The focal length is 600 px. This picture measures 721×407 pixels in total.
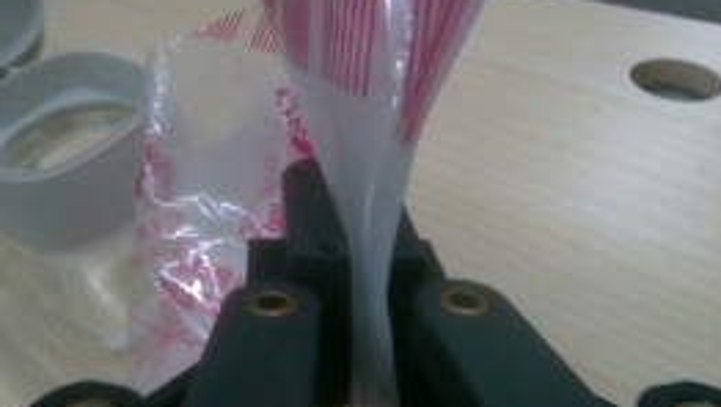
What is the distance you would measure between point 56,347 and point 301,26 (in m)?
0.21

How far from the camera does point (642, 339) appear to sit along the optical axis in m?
0.26

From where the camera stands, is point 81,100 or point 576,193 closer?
point 81,100

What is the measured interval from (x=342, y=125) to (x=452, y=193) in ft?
0.75

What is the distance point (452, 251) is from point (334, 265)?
213 mm

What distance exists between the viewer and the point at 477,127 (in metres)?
0.36

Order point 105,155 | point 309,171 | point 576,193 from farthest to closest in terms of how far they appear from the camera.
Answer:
point 576,193 → point 105,155 → point 309,171

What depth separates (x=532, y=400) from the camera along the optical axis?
5.8 cm

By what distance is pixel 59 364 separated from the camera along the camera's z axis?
0.24 metres

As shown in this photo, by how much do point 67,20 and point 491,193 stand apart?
0.40 meters

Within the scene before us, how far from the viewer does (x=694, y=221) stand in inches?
11.89

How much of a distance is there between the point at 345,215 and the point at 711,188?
0.939ft

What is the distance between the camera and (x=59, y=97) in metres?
0.23

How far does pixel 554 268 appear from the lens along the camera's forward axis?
28.2 centimetres

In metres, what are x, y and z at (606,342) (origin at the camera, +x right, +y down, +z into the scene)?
(0.095, 0.054, 0.254)

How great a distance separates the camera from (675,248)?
290 mm

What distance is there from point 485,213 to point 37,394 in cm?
21.9

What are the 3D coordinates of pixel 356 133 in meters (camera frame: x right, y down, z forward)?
(-0.001, -0.011, 0.091)

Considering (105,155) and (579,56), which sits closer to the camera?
(105,155)

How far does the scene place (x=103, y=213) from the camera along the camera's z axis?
19.8cm

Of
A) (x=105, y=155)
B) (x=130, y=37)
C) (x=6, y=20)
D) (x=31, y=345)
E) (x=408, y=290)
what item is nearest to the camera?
(x=408, y=290)

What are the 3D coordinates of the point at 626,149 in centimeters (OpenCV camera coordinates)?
(14.0, -3.0, 34.1)
